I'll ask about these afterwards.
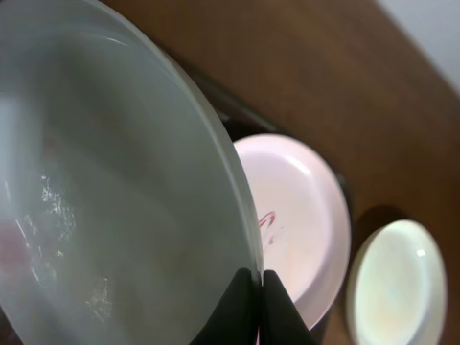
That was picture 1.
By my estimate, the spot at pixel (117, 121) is 12.9 cm from the camera.
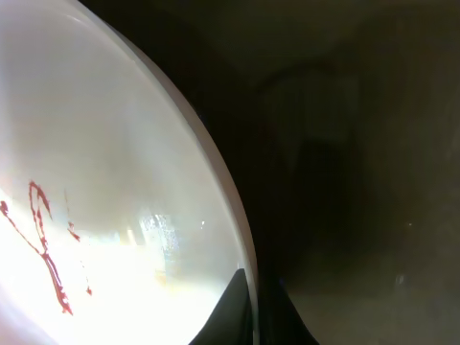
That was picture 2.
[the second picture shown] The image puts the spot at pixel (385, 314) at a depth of 8.6 cm.
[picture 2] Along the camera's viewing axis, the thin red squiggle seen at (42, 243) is 14.1 cm out.
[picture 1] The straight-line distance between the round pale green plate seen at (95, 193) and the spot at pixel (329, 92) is 30.2 cm.
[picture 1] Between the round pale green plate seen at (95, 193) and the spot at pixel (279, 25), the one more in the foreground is the round pale green plate seen at (95, 193).
